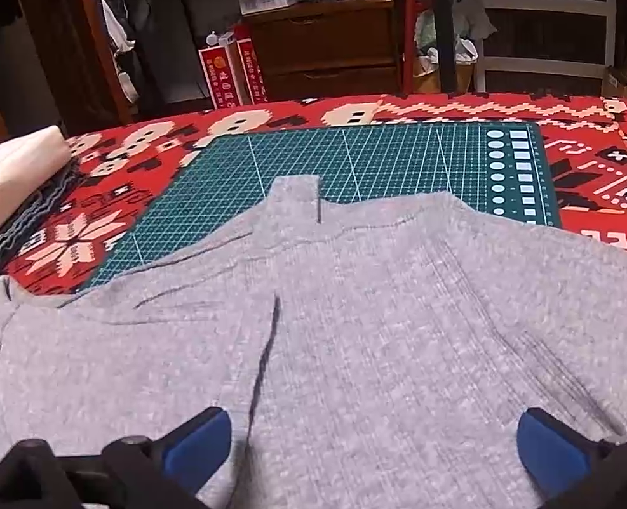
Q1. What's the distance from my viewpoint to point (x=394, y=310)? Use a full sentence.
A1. The distance from the camera to point (x=394, y=310) is 8.3 inches.

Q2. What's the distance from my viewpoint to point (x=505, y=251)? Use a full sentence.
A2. The distance from the camera to point (x=505, y=251) is 8.6 inches.

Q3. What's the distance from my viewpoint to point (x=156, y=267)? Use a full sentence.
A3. The distance from the camera to point (x=156, y=267) is 10.7 inches.

